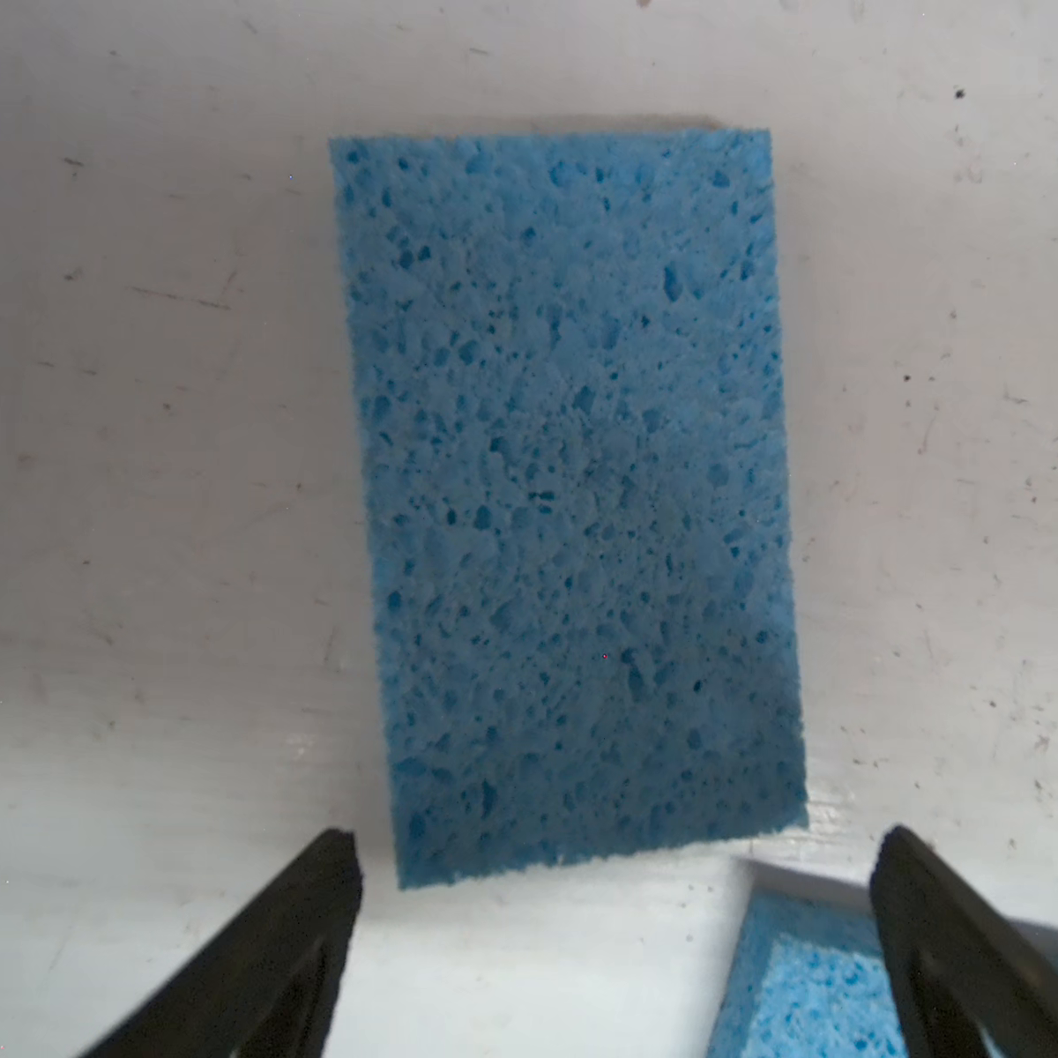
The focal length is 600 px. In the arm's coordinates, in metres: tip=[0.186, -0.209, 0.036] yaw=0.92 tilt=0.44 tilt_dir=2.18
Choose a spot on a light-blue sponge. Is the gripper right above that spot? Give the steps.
Light-blue sponge: pixel (564, 288)
Spot straight below the gripper: (603, 820)
Gap right in the image ≈ -0.006 m
Gap up in the image ≈ 0.087 m
Image right, in the arm's axes = (cos(yaw), sin(yaw)) = (cos(0.92), sin(0.92)) = (0.606, 0.796)
Image up, in the arm's axes = (-sin(yaw), cos(yaw)) = (-0.796, 0.606)
Move = gap right * image right + gap up * image up = -0.006 * (0.606, 0.796) + 0.087 * (-0.796, 0.606) = (-0.073, 0.048) m
Goal = tip + move = (0.186, -0.209) + (-0.073, 0.048) = (0.113, -0.161) m
Distance to move = sqrt((-0.073)^2 + 0.048^2) = 0.087 m
Lined up (within 0.02 m)? 0.087 >= 0.02, so no
